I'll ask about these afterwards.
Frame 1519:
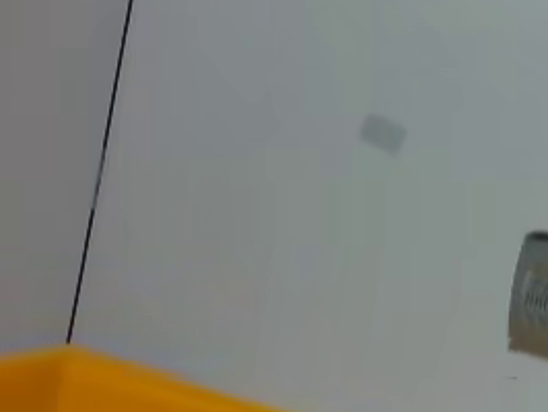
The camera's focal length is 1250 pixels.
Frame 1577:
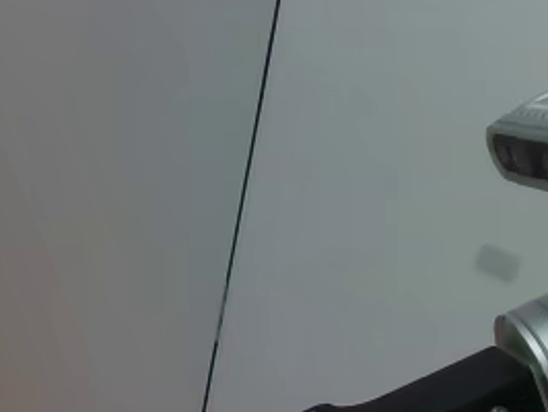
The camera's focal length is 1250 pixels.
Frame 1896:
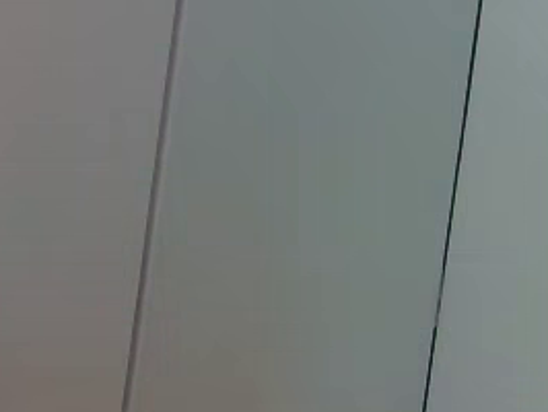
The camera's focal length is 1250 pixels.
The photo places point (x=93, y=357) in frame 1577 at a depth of 73.8cm.
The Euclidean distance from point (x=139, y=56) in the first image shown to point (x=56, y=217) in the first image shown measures 13.2cm.
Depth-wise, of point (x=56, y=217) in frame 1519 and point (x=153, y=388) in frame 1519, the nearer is point (x=153, y=388) in frame 1519.
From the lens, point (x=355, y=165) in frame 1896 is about 80.1cm away.
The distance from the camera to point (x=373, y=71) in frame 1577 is 89.3cm.
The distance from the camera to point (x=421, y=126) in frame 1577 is 88.0cm.
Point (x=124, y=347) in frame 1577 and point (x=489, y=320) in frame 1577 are 25.4cm apart.
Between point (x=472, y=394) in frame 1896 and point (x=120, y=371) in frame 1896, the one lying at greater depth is point (x=472, y=394) in frame 1896.
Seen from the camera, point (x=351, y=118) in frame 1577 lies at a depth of 89.8cm.
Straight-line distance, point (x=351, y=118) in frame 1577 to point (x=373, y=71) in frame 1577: 3.8cm.
